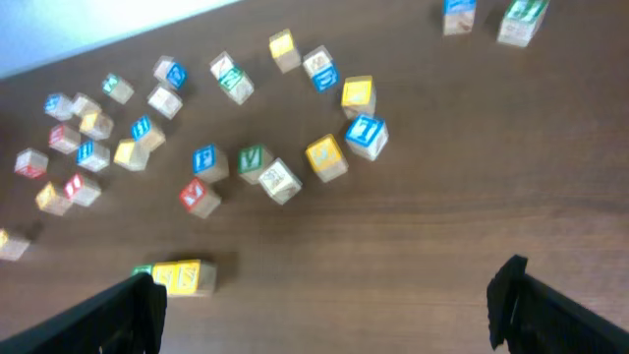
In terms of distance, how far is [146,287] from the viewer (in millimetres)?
84

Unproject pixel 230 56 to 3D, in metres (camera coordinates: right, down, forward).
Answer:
(-0.129, -0.190, 0.506)

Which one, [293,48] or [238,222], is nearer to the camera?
[238,222]

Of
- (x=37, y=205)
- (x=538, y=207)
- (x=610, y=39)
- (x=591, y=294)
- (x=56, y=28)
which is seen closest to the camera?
(x=591, y=294)

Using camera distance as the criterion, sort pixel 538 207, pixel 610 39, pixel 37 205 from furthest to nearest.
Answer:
pixel 37 205
pixel 610 39
pixel 538 207

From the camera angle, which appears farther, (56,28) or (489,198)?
(56,28)

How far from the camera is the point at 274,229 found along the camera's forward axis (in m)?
0.353

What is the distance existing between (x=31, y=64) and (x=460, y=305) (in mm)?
978

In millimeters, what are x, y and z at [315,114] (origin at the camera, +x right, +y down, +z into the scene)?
(5, -77, 400)

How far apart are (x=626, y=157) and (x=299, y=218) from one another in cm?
29.8

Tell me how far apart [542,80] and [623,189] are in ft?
0.414

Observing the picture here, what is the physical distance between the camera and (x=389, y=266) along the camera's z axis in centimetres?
29.6

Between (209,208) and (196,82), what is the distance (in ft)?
0.773

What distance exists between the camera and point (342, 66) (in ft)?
1.371

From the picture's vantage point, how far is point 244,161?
1.208ft

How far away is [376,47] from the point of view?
41.2cm

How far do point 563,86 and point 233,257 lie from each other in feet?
1.257

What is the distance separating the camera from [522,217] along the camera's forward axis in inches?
10.83

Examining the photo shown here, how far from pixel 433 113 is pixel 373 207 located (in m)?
0.124

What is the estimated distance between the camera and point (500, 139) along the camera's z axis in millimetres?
310

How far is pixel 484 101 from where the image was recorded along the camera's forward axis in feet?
1.087

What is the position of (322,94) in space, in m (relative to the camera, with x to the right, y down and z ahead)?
(0.014, -0.104, 0.409)

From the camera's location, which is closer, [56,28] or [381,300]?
[381,300]
